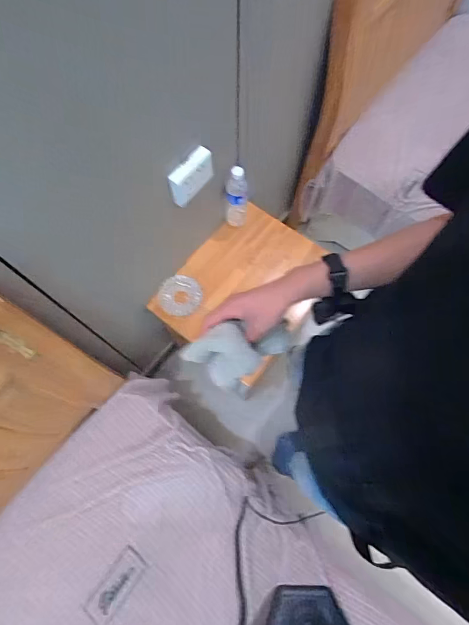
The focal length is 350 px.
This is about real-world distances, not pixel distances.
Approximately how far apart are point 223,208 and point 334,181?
516mm

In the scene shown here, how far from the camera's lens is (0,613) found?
0.88 metres

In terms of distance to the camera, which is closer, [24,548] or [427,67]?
[24,548]

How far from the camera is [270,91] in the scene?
1437 millimetres

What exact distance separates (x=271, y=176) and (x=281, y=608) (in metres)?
1.91

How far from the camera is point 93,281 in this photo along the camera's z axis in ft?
3.39

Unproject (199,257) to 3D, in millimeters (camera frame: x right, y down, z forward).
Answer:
(-114, -179, 1148)

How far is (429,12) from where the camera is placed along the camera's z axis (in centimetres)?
158.5

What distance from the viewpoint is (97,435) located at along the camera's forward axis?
1.00 metres

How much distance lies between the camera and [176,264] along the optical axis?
1177mm

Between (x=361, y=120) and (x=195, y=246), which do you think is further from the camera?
(x=361, y=120)

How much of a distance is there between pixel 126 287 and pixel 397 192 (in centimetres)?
106.2

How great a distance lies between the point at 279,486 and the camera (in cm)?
138.7

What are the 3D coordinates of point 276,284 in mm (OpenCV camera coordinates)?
(60, -41, 512)

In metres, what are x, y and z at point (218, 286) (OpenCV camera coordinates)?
(-0.051, -0.081, 1.113)

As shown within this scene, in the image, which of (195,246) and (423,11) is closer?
(195,246)

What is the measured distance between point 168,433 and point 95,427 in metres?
0.20

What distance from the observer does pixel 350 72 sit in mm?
1552

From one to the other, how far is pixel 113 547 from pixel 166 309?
2.138 feet

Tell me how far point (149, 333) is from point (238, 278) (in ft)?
1.24

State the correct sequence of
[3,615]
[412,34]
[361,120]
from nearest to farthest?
[3,615]
[361,120]
[412,34]

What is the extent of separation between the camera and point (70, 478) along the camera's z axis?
971mm

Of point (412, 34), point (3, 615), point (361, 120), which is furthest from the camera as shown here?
point (412, 34)
